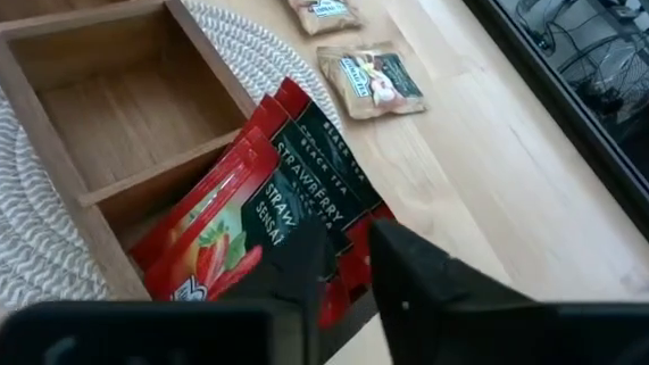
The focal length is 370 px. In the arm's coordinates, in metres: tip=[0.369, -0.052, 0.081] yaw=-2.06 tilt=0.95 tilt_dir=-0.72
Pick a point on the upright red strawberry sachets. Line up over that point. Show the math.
Upright red strawberry sachets: at (257, 223)
Spot straight below the gripper: (332, 237)
Error right in the image ~ -0.021 m
Error up in the image ~ 0.009 m
Image right, in the arm's axes = (cos(yaw), sin(yaw)) = (cos(-2.06), sin(-2.06)) = (-0.470, -0.883)
Image up, in the arm's axes = (-sin(yaw), cos(yaw)) = (0.883, -0.470)
Move = error right * image right + error up * image up = -0.021 * (-0.470, -0.883) + 0.009 * (0.883, -0.470) = (0.018, 0.014) m
Goal = tip + move = (0.369, -0.052) + (0.018, 0.014) = (0.387, -0.038) m
Distance to move = sqrt(0.018**2 + 0.014**2) = 0.023 m
Lined up already (within 0.02 m)? 0.023 >= 0.02, so no
